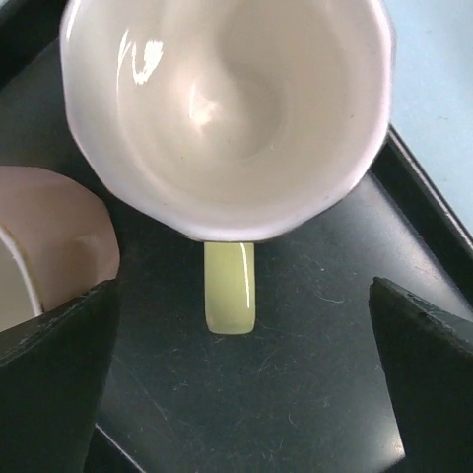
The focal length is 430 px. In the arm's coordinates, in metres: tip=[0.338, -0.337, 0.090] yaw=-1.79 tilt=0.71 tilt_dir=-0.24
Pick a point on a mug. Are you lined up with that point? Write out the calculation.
Mug: at (15, 250)
Where the gripper would land if lowered straight down: (244, 291)
Gap right in the image ≈ -0.061 m
Gap up in the image ≈ 0.021 m
Image right, in the arm's axes = (cos(yaw), sin(yaw)) = (cos(-1.79), sin(-1.79)) = (-0.217, -0.976)
Image up, in the arm's axes = (-sin(yaw), cos(yaw)) = (0.976, -0.217)
Move = gap right × image right + gap up × image up = -0.061 × (-0.217, -0.976) + 0.021 × (0.976, -0.217) = (0.034, 0.055) m
Goal = tip + move = (0.338, -0.337) + (0.034, 0.055) = (0.372, -0.282) m
Length of the move = √(0.034² + 0.055²) = 0.065 m
Lined up (within 0.02 m)? 0.065 ≥ 0.02, so no
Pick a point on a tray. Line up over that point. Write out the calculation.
Tray: at (265, 401)
Where the gripper would land if lowered straight down: (244, 291)
Gap right in the image ≈ 0.012 m
Gap up in the image ≈ -0.090 m
Image right, in the arm's axes = (cos(yaw), sin(yaw)) = (cos(-1.79), sin(-1.79)) = (-0.217, -0.976)
Image up, in the arm's axes = (-sin(yaw), cos(yaw)) = (0.976, -0.217)
Move = gap right × image right + gap up × image up = 0.012 × (-0.217, -0.976) + (-0.090) × (0.976, -0.217) = (-0.090, 0.008) m
Goal = tip + move = (0.338, -0.337) + (-0.090, 0.008) = (0.248, -0.329) m
Length of the move = √((-0.090)² + 0.008²) = 0.090 m
Lined up already (within 0.02 m)? 0.090 ≥ 0.02, so no
